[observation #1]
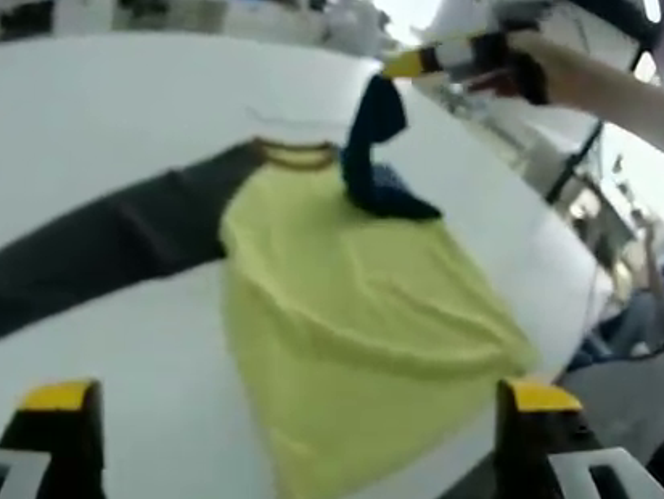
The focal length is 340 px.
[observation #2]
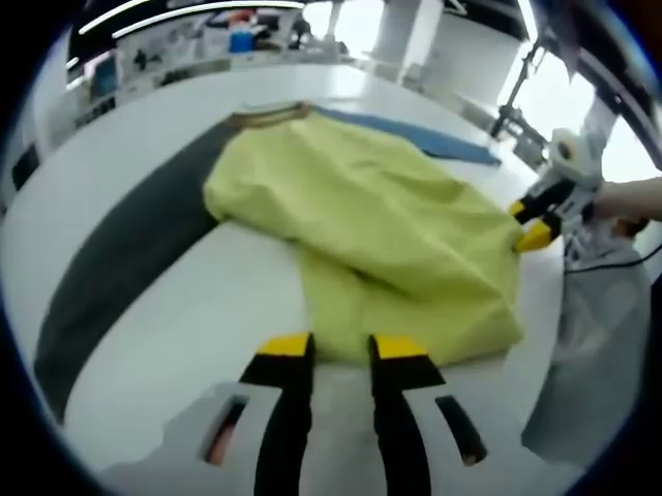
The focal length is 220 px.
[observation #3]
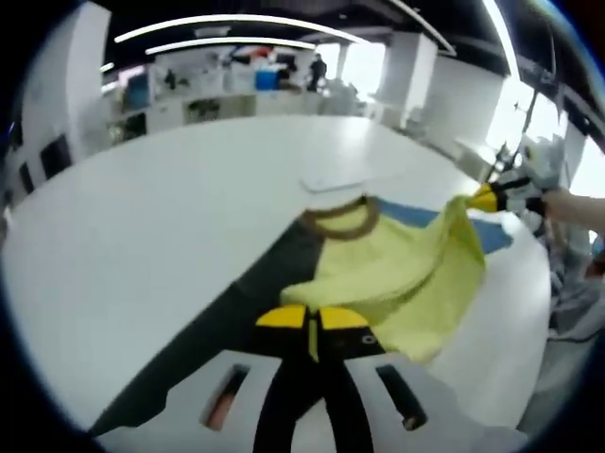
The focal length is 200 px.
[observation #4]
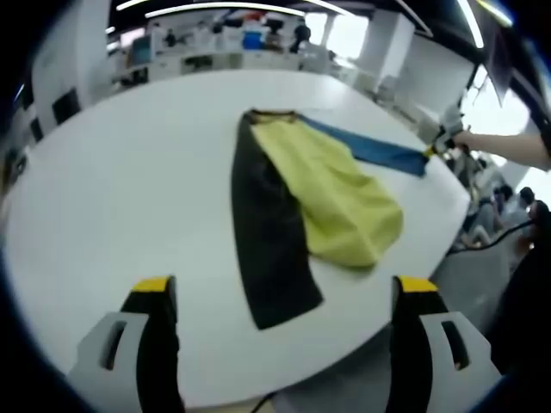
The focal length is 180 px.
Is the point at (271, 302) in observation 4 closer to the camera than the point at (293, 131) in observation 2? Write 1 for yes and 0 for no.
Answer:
1
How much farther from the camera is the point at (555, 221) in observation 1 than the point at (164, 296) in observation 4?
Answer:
27 inches.
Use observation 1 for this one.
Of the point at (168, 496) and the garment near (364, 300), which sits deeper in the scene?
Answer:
The garment near (364, 300).
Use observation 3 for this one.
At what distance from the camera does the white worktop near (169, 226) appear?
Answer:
10 inches.
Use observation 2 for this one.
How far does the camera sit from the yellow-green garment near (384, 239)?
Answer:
6 inches.
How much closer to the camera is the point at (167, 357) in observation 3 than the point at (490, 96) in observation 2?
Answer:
99 inches.
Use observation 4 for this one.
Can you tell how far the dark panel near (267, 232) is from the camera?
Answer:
10 inches.
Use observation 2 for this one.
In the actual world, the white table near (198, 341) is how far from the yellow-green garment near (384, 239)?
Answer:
5 inches.
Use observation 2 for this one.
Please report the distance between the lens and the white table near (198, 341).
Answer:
4 inches.
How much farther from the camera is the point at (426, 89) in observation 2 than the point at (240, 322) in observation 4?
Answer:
121 inches.
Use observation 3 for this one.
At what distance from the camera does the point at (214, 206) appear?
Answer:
12 inches.
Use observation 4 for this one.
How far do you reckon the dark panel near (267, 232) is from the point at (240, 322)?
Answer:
5 inches.
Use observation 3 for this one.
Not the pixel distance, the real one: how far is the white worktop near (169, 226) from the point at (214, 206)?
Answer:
3 inches.
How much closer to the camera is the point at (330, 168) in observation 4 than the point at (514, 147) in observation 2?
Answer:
55 inches.
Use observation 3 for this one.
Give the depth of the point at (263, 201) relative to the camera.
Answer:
13 inches.
